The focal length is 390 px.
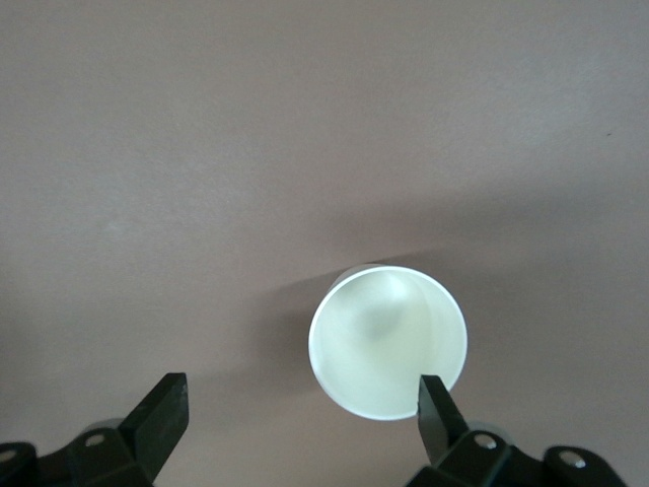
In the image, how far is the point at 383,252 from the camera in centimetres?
26.8

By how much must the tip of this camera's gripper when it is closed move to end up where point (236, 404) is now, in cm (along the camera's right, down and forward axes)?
(-5.4, 4.8, 11.2)

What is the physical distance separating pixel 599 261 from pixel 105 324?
346 mm

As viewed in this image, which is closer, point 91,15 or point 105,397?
point 91,15

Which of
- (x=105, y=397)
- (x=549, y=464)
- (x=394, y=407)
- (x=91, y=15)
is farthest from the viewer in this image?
(x=105, y=397)

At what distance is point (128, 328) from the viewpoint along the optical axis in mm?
269

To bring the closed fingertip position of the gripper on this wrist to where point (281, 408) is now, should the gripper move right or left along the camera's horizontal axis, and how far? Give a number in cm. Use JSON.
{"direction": "left", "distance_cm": 2.2}

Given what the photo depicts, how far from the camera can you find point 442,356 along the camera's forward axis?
0.716 ft

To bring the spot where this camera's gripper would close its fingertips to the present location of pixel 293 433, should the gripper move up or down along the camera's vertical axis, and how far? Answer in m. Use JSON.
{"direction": "down", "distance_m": 0.070}

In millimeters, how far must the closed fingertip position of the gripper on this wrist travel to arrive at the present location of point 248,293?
117

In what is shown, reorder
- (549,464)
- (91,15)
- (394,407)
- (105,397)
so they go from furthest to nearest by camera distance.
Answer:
(105,397), (91,15), (394,407), (549,464)

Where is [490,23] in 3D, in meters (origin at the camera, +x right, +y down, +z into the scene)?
(0.107, -0.147, 0.256)

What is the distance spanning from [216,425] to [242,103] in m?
0.222

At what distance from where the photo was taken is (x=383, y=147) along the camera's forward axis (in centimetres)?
26.2

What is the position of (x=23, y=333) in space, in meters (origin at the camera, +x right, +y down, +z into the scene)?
(-0.209, 0.059, 0.268)

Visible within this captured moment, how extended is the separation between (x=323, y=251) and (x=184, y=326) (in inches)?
4.31

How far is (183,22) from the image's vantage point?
0.824ft

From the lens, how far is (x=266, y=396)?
0.905 ft

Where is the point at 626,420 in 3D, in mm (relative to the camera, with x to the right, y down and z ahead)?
(217, 126, 284)

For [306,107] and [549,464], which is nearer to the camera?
[549,464]

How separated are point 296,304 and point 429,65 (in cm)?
18.3

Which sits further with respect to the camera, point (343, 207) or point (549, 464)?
point (343, 207)

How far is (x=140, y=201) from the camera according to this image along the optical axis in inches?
10.29

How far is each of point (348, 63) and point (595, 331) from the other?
0.254 m

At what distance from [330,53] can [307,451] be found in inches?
10.82

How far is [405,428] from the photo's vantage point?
280 millimetres

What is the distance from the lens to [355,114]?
0.259 metres
